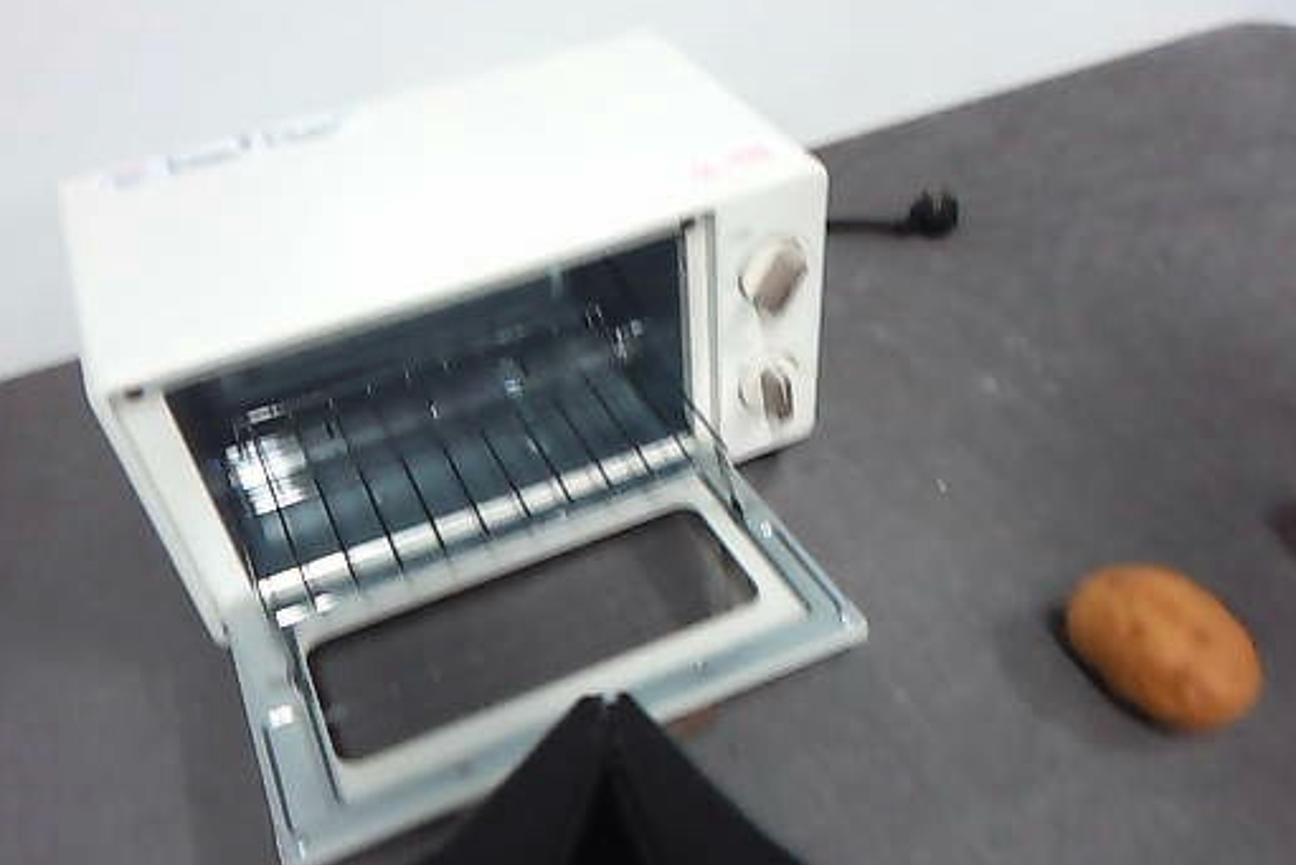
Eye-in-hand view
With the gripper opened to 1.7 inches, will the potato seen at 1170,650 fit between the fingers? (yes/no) No.
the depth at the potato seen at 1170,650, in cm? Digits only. 52.5
